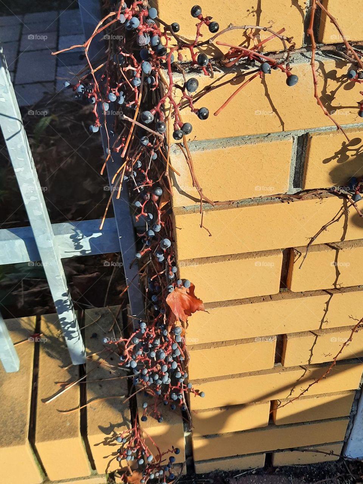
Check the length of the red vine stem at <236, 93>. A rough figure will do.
6 cm

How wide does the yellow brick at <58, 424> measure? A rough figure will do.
6 cm

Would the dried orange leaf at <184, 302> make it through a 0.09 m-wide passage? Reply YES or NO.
YES

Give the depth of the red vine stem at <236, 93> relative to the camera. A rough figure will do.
68 cm

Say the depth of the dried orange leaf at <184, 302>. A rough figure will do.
81 cm

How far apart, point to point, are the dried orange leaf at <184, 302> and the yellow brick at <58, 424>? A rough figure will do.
29 cm

